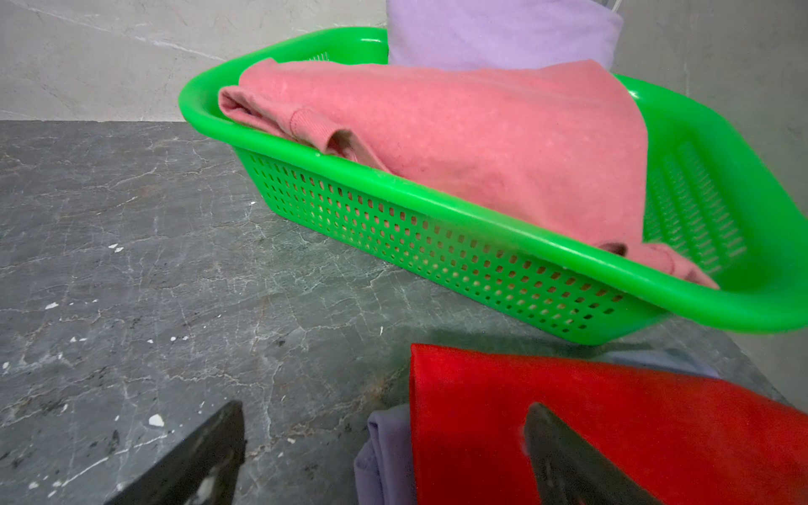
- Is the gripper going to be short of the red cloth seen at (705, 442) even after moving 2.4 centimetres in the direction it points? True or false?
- False
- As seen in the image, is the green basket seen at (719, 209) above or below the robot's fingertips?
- The green basket seen at (719, 209) appears above the robot's fingertips in the image.
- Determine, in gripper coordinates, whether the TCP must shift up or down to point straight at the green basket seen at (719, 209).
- Shift up.
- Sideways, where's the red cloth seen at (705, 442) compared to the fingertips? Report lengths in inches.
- 5.3 inches right.
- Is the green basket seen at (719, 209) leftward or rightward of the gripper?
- Easy: right.
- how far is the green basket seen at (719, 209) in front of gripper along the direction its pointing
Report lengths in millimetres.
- Still 98 millimetres.
